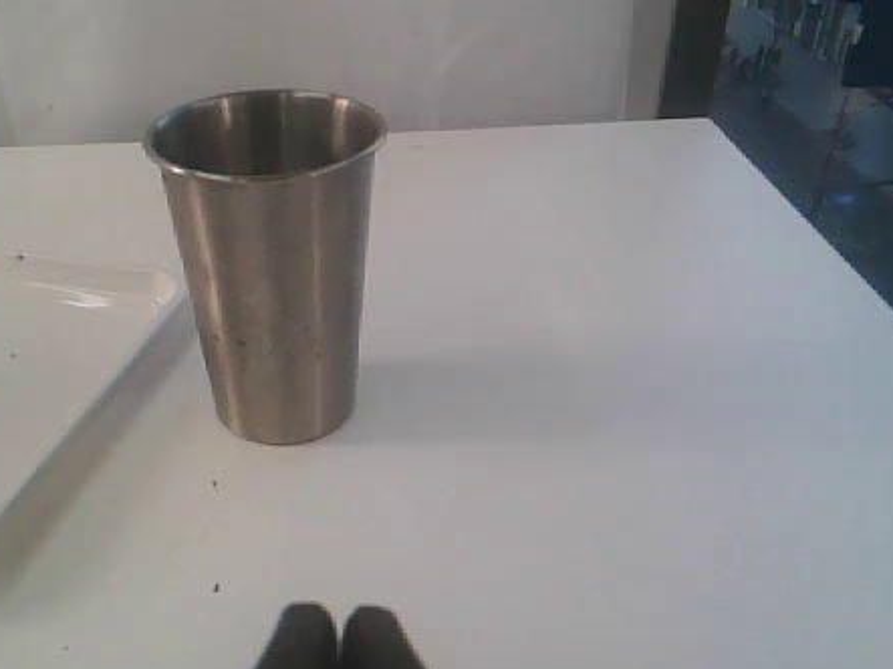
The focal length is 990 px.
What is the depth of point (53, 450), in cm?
40.2
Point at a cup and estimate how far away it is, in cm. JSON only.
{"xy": [289, 283], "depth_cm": 35.5}
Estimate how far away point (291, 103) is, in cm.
38.9
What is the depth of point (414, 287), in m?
0.527
